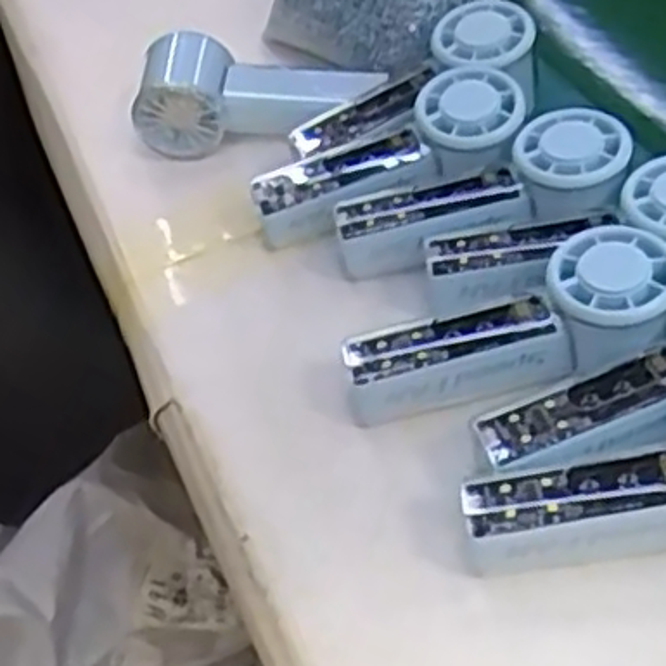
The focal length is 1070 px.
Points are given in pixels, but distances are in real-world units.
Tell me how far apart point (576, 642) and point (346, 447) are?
0.130m

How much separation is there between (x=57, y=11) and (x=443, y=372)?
1.516 ft

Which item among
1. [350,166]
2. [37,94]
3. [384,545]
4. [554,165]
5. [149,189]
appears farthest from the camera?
[37,94]

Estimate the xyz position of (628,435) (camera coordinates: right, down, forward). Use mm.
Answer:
(118, 40, 431)

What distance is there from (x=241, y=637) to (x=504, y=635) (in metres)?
0.785

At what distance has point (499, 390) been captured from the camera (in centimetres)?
48.1

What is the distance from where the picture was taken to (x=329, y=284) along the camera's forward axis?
0.554 meters

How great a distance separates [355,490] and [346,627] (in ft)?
0.211

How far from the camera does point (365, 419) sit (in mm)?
491

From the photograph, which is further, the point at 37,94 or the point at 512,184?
the point at 37,94

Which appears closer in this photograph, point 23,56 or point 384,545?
point 384,545

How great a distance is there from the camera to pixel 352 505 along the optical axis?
0.467 m

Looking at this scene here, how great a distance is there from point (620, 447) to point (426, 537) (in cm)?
8.8

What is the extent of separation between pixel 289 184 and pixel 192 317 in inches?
3.37

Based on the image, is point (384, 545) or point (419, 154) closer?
point (384, 545)

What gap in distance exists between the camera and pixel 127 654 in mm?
1170

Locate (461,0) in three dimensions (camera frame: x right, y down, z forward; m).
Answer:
(0.074, -0.190, 0.601)

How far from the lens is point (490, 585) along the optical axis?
0.433 metres

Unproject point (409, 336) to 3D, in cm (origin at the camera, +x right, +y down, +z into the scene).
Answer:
(3.4, 0.1, 47.8)

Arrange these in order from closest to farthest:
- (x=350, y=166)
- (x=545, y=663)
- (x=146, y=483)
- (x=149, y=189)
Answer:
(x=545, y=663)
(x=350, y=166)
(x=149, y=189)
(x=146, y=483)

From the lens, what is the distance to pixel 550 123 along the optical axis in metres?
0.522

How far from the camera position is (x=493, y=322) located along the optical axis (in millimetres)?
473

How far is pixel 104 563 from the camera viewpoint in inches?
49.67
